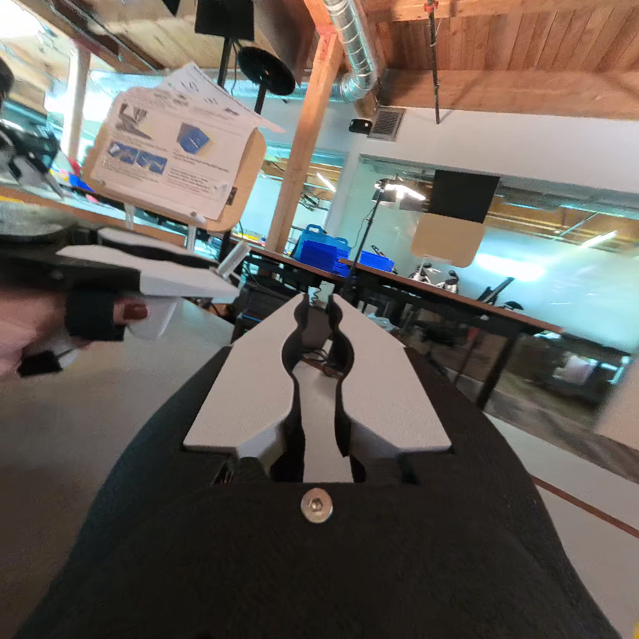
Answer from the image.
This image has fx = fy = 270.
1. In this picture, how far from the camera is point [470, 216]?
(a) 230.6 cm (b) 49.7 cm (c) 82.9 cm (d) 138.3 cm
(d) 138.3 cm
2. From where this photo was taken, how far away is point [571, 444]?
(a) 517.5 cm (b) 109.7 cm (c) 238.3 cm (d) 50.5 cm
(c) 238.3 cm
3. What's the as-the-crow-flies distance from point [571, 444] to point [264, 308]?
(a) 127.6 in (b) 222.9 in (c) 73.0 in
(a) 127.6 in
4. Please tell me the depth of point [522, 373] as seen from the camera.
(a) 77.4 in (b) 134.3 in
(b) 134.3 in
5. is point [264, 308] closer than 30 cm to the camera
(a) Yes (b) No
(b) No
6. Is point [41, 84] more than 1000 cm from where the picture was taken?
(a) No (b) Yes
(a) No
